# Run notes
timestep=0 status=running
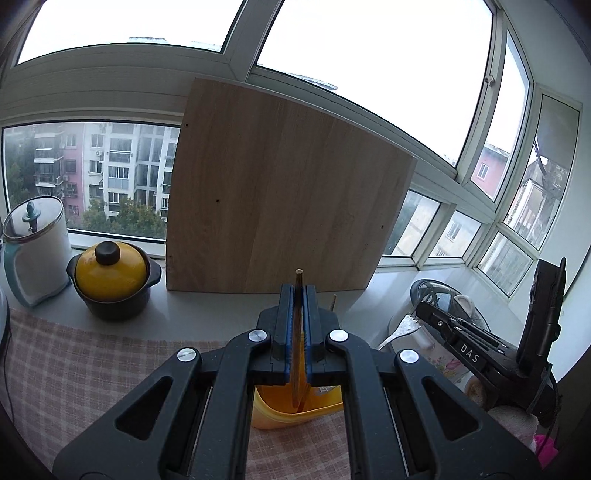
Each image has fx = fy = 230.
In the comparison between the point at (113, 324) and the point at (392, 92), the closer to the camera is the point at (113, 324).
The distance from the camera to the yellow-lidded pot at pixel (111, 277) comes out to 27 centimetres.
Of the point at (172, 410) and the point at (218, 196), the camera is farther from the point at (218, 196).
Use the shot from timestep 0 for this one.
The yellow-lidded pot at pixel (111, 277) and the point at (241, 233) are 26 centimetres apart.
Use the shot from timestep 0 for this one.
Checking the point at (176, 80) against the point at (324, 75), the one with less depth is the point at (176, 80).
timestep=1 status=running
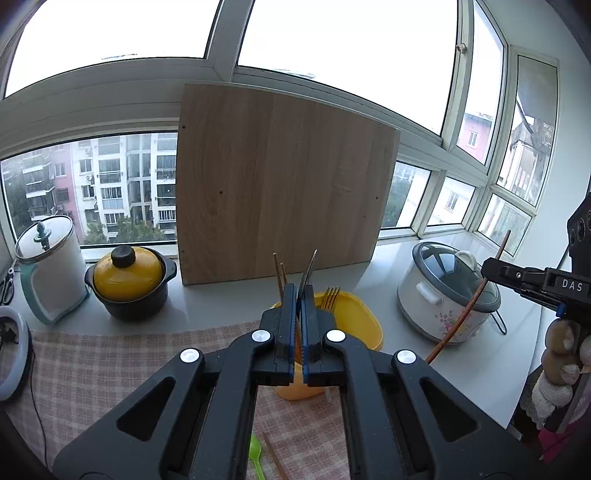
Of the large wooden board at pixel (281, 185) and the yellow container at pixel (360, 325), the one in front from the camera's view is the yellow container.
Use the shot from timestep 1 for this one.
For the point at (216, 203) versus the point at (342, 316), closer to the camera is the point at (342, 316).
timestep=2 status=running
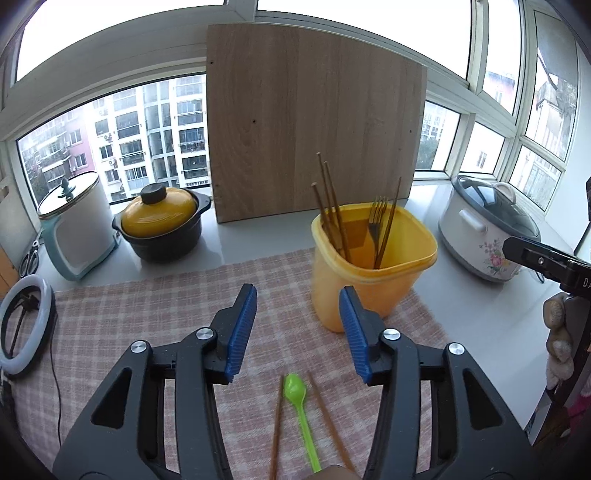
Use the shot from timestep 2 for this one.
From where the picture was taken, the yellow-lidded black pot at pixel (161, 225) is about 32 centimetres away.
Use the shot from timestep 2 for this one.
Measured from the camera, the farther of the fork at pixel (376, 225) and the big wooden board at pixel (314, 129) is the big wooden board.
